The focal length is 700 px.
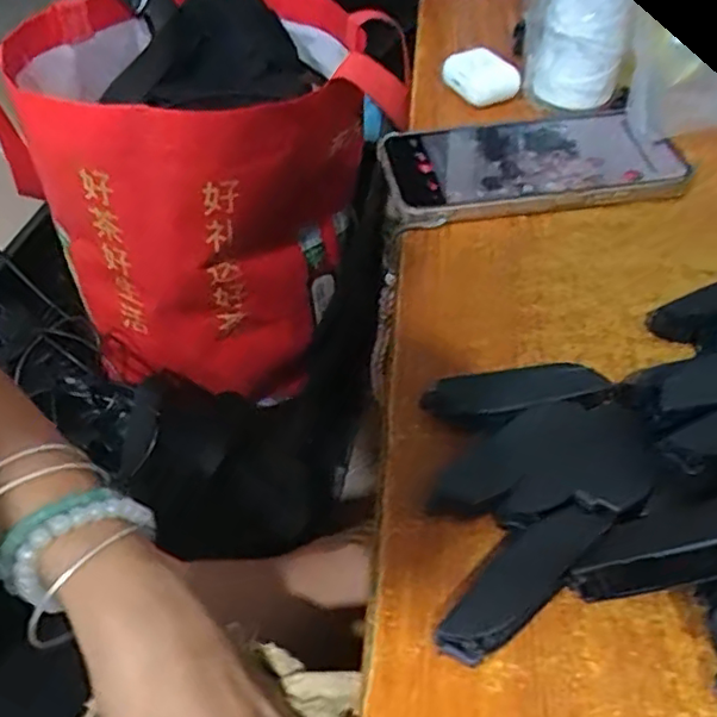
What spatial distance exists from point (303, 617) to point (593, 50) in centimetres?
38.2

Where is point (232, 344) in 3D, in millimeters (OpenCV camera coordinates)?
(-113, -12, 631)

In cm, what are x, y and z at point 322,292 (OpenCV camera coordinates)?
(-3.4, -6.2, 65.5)

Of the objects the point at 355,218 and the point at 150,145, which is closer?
the point at 150,145

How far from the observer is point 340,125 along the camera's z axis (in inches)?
22.31

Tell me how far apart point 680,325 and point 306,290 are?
1.214 feet

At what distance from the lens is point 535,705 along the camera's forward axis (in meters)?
0.214

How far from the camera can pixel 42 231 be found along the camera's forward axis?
2.785 feet

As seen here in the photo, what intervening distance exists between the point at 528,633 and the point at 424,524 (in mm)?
50

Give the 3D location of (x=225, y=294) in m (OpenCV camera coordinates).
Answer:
(-0.111, -0.053, 0.588)

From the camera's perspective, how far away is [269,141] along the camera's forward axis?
1.772ft

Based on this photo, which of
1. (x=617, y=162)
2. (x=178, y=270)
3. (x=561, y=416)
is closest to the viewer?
(x=561, y=416)

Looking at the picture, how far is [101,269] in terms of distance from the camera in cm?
59.5

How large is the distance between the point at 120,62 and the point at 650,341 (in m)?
0.594

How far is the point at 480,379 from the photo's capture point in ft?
0.927

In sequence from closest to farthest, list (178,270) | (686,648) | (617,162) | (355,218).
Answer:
1. (686,648)
2. (617,162)
3. (178,270)
4. (355,218)

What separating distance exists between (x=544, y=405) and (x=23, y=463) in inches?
8.00

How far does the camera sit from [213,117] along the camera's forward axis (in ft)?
1.595

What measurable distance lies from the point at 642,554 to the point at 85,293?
21.71 inches

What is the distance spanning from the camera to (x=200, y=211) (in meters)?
0.529

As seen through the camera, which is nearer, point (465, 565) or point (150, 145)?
point (465, 565)

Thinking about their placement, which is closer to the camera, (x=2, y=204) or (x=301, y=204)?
(x=301, y=204)

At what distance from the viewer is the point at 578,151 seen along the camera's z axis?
0.419 metres
